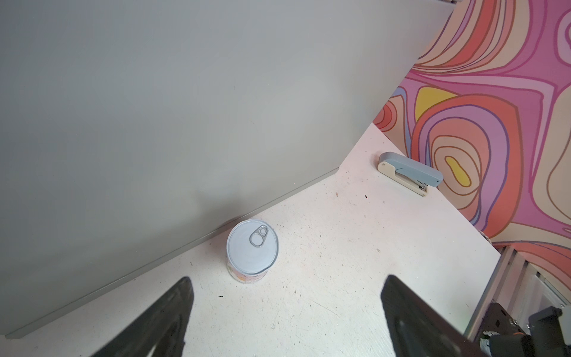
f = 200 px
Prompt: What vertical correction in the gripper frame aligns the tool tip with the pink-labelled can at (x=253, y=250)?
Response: Down by 0.128 m.

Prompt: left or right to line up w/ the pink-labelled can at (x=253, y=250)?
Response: Left.

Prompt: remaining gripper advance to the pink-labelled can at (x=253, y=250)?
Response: Roughly 0.148 m.

